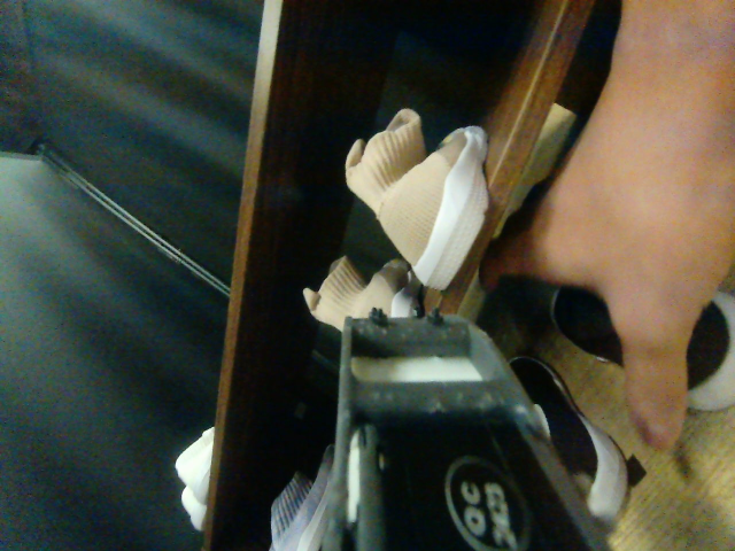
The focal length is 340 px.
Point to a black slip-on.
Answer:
(581,441)

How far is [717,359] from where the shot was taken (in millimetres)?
132
